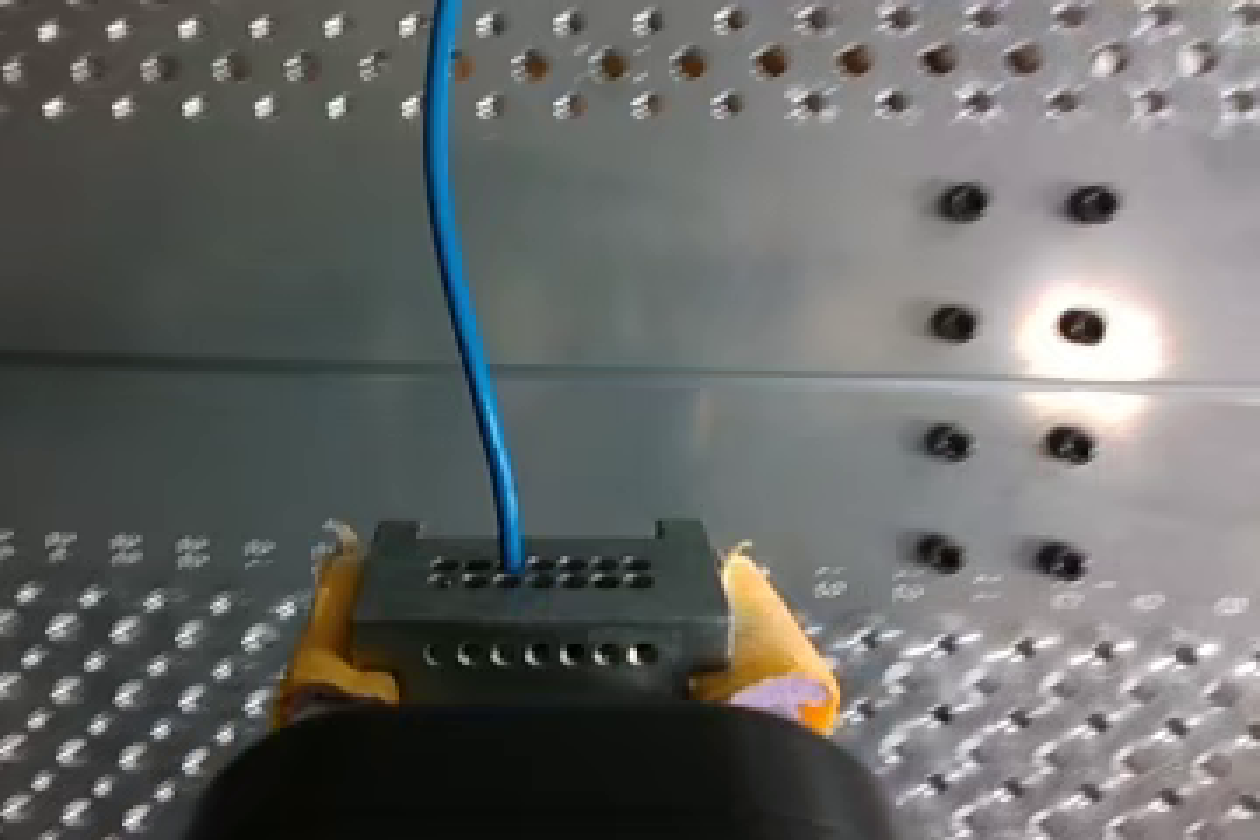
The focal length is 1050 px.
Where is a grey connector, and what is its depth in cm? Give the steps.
Pixel: (540, 593)
Edges: (354, 613), (725, 608)
Size in pixels = √((725 - 354)² + (613 - 608)²) = 371 px
True size ≈ 4.1 cm
Distance = focal length · true size / size in pixels = 1050 · 4.1 / 371 = 11.6 cm
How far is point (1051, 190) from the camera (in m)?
0.260
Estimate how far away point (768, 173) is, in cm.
26.8
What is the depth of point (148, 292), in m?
0.294
